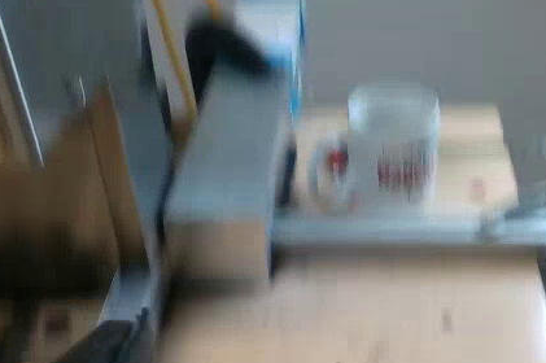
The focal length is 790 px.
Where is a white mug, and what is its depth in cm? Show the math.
Pixel: (379, 162)
Endpoints: (317, 147), (436, 147)
Size in pixels = 436 − 317 = 119 px
Real size ≈ 10.5 cm
Depth = focal length × real size / size in pixels = 790 × 10.5 / 119 = 69.7 cm
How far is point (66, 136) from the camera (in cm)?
53.0
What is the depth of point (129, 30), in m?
0.559
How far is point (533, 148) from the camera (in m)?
1.484
